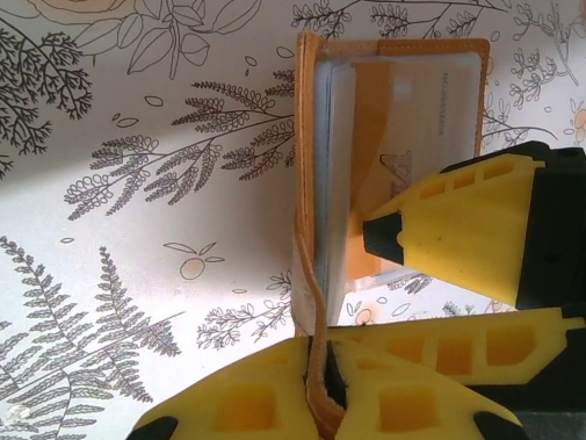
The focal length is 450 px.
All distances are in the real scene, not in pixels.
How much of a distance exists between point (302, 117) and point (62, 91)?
68mm

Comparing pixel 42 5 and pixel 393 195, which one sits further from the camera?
pixel 393 195

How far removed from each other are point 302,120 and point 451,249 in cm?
7.4

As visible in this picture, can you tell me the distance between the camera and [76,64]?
0.126 meters

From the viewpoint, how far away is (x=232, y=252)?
0.167 meters

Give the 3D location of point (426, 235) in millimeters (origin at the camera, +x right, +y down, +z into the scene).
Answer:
(49, 5, 163)

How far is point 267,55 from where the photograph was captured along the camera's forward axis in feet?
0.498

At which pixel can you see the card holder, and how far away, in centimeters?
(310,151), 13.7 centimeters

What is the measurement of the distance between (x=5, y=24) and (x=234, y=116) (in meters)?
0.067

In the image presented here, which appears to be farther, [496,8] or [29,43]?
[496,8]

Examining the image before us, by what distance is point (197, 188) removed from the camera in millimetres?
154

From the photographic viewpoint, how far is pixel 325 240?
14.9cm

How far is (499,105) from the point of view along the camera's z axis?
21.6 cm

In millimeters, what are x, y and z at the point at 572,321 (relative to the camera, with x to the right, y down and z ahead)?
(56, 20, 89)

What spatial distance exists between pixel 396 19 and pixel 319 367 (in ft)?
0.480

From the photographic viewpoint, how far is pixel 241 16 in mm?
144

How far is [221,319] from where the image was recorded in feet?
0.565

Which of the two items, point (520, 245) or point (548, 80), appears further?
point (548, 80)
